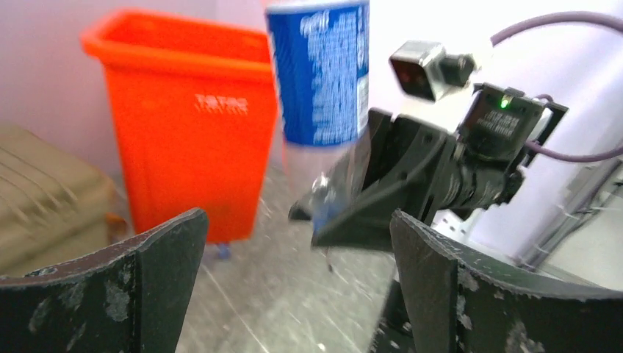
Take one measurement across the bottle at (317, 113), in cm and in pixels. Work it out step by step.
True size ≈ 5.0 cm
Endpoints: (281, 113), (366, 113)
Apparent size = 366 − 281 = 85 px
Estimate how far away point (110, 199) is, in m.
0.464
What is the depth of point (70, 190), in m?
0.414
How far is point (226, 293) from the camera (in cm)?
56.5
